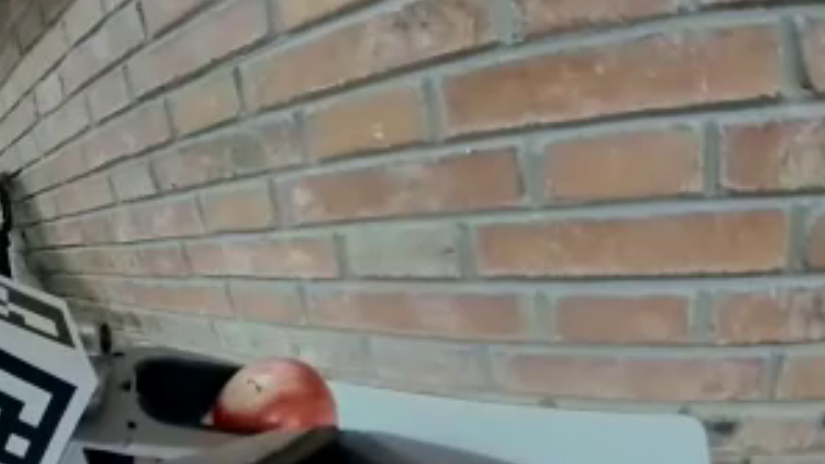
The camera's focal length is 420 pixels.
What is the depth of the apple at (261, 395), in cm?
26.1
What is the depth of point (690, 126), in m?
0.221
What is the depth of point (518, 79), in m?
0.264
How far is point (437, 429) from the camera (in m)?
0.361
